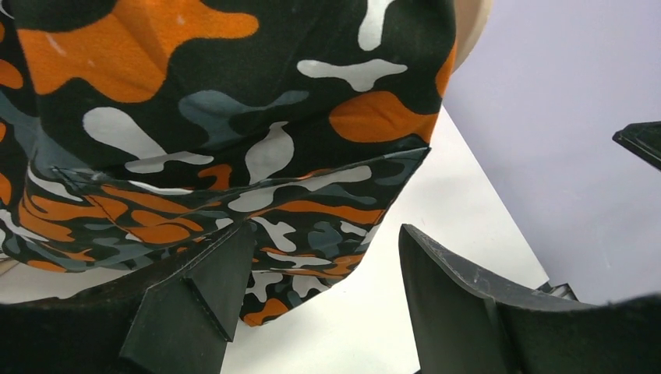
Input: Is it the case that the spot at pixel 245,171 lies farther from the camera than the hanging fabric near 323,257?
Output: No.
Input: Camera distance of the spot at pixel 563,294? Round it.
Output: 77 cm.
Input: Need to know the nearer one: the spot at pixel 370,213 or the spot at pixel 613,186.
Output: The spot at pixel 370,213.
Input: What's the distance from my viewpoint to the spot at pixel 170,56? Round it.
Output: 8 cm.
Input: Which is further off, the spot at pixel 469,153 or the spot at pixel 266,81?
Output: The spot at pixel 469,153.
